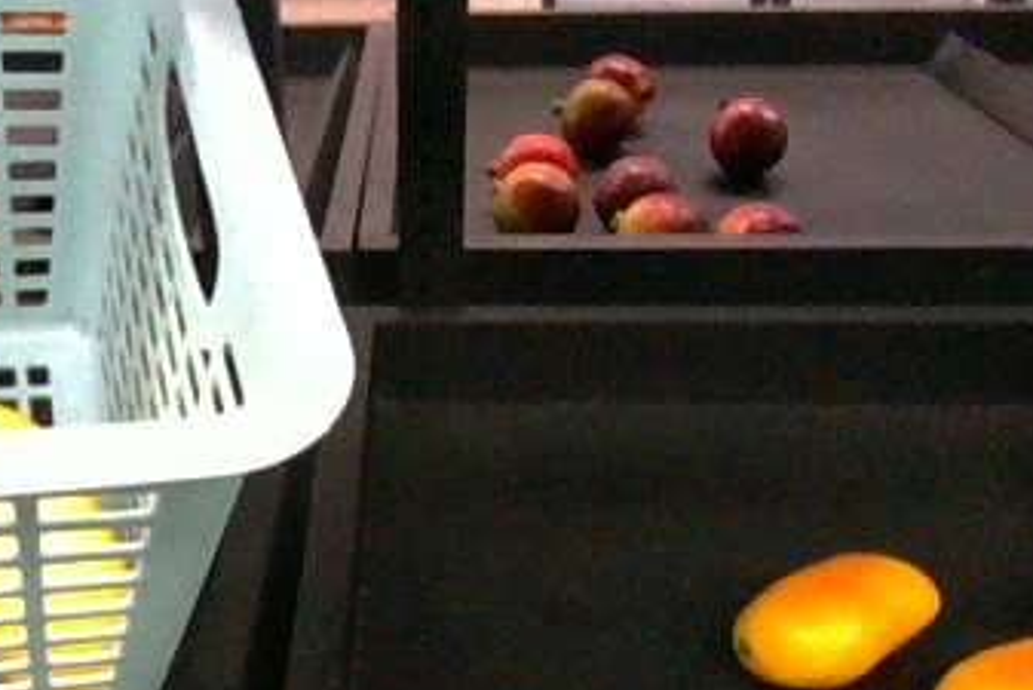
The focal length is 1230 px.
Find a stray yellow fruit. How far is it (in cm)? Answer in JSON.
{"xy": [841, 614], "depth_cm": 63.2}
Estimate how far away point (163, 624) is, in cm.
31.7
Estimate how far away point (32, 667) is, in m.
0.330
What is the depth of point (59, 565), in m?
0.297
